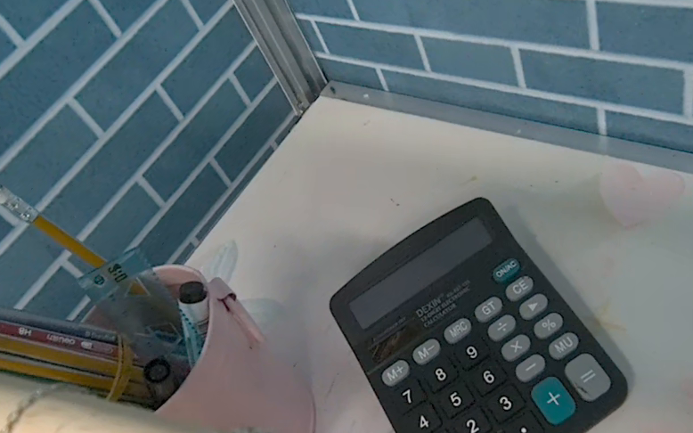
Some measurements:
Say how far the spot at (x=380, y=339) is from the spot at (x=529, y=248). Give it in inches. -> 4.6 inches
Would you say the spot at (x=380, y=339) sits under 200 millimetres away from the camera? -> nope
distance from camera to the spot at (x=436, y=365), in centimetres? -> 33.6 centimetres
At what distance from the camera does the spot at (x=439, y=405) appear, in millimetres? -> 325 millimetres
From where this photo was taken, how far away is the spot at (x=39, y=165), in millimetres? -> 481 millimetres
